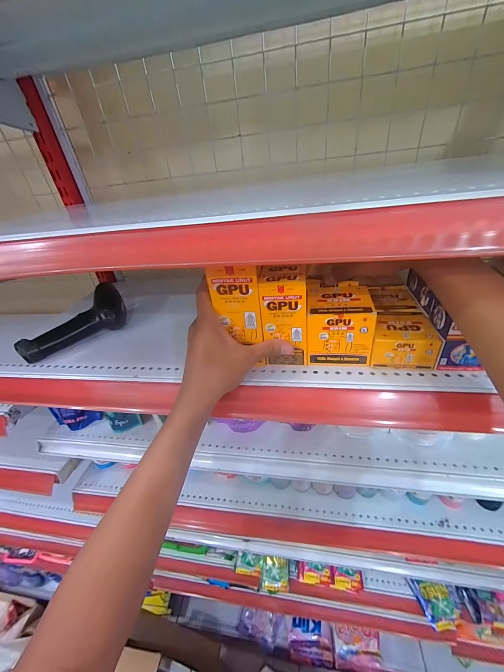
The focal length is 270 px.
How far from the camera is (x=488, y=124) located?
428mm

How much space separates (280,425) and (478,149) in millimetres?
566

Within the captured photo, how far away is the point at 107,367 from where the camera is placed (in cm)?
37.3

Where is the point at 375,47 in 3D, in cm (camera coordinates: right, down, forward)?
(18.1, -42.4, 39.6)

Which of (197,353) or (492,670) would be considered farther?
(492,670)

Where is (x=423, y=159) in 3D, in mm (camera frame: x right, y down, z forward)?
(294, -302, 462)

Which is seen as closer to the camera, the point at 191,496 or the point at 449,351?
the point at 449,351

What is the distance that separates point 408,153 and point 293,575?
0.966 metres

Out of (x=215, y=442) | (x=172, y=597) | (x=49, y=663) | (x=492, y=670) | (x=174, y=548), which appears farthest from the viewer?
(x=172, y=597)

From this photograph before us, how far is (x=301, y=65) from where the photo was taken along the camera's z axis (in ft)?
1.383

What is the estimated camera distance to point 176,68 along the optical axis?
1.467 feet

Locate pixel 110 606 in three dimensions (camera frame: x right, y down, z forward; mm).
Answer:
(-121, 231, 230)

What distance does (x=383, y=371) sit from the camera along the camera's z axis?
0.307 m

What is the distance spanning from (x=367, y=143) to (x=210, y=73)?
0.936 ft

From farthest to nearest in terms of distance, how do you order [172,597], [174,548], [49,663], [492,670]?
[172,597]
[492,670]
[174,548]
[49,663]

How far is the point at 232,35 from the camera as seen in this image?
416 millimetres

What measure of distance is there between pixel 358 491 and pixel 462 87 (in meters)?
0.681

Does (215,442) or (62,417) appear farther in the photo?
(62,417)

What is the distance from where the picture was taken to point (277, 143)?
0.482 m

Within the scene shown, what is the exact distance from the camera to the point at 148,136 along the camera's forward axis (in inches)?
20.19

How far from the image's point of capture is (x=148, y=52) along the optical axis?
1.440 feet

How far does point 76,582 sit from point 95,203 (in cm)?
64.8

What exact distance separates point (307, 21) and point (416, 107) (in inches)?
8.14
